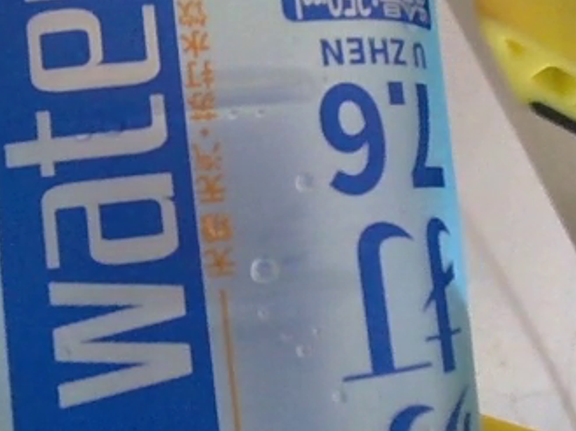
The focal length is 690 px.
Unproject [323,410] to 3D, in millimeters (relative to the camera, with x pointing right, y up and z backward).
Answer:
(3, -15, -55)

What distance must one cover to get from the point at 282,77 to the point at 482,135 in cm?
50.1

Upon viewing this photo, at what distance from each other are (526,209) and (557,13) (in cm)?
41.5

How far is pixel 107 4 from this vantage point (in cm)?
5.4

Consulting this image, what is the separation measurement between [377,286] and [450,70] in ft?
1.649

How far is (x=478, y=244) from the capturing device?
18.83 inches

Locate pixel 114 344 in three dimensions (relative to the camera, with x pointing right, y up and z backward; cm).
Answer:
(-1.3, -1.0, -5.2)

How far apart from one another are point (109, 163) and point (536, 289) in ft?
1.654

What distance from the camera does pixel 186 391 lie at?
0.053 m

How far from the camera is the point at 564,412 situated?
0.489 meters

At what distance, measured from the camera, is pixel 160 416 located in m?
0.052

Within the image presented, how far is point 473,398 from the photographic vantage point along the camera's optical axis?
64mm

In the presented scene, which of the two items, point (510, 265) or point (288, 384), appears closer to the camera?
point (288, 384)

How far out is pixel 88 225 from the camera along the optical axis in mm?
53

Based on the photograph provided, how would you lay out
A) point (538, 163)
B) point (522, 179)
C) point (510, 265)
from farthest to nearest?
point (538, 163), point (522, 179), point (510, 265)

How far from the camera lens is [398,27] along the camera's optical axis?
62 mm

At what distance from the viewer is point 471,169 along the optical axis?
506 mm

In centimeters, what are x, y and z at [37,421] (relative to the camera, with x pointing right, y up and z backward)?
(-1.9, -1.6, -5.1)

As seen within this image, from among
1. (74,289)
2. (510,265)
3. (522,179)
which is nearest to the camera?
(74,289)

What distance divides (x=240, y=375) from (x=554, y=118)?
0.474ft

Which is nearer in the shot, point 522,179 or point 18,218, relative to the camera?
point 18,218

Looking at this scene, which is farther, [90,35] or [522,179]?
[522,179]

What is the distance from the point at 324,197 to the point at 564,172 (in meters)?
0.628
